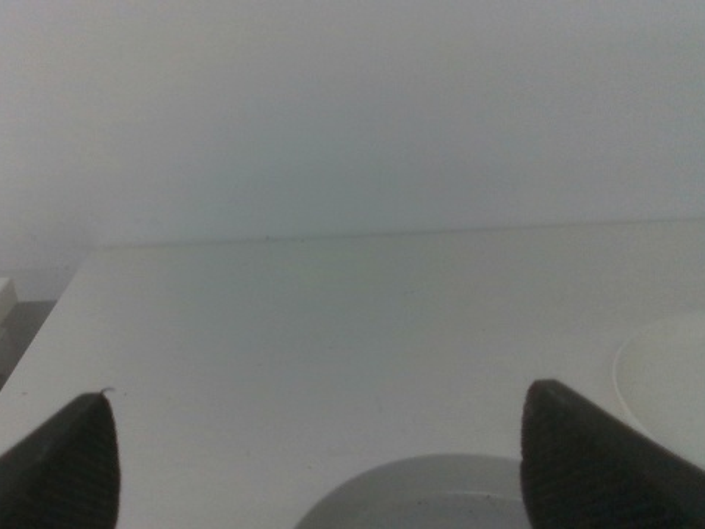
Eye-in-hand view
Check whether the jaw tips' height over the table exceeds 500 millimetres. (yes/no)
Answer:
No
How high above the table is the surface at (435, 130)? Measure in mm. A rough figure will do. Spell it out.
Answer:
One hundred millimetres
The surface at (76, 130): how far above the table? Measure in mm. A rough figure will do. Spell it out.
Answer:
One hundred seventeen millimetres
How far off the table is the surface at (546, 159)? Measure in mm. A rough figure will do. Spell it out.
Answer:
Sixty-six millimetres
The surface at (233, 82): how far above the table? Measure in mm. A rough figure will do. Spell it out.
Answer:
One hundred fifty-one millimetres
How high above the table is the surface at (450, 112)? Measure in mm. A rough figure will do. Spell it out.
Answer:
One hundred fifteen millimetres
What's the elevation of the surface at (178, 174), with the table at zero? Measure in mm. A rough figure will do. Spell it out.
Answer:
Seventy-two millimetres
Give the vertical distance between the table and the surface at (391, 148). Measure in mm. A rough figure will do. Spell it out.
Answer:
Eighty-five millimetres
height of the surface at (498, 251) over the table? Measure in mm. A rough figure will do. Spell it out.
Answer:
Zero millimetres
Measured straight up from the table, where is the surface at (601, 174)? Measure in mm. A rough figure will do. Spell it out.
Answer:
Forty-nine millimetres
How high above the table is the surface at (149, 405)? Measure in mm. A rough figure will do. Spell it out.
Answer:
Zero millimetres
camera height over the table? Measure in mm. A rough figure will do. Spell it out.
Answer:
Two hundred sixty-five millimetres
